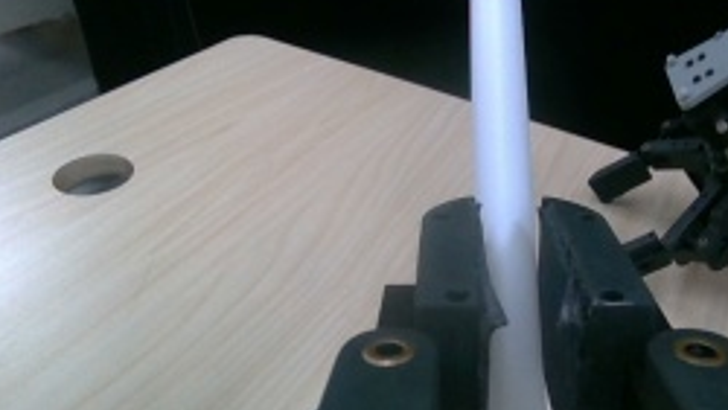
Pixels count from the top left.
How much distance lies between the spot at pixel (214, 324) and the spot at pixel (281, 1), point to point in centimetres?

127

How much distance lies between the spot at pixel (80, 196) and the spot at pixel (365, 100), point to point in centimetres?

23

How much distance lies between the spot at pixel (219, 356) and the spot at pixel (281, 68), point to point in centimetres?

33

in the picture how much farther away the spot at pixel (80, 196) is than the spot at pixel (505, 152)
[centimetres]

32

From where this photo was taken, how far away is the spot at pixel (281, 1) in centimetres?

150

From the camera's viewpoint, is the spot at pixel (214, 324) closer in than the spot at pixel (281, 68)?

Yes

